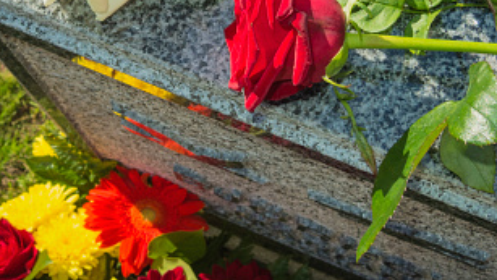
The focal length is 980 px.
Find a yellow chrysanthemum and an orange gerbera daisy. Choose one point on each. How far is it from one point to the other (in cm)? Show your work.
Yellow chrysanthemum: at (38, 206), depth ≈ 68.6 cm
Orange gerbera daisy: at (140, 214), depth ≈ 68.1 cm
Offset in the image plane ≈ 7.2 cm
Depth offset = 68.6 − 68.1 = 0.5 cm
Straight-line distance = √(offset in the image plane² + depth offset²) = √(7.2² + 0.5²) = 7.2 cm
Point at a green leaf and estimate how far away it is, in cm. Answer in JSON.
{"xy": [402, 169], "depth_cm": 45.7}
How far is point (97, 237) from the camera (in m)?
0.667
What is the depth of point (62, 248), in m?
0.668
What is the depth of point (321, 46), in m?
0.439
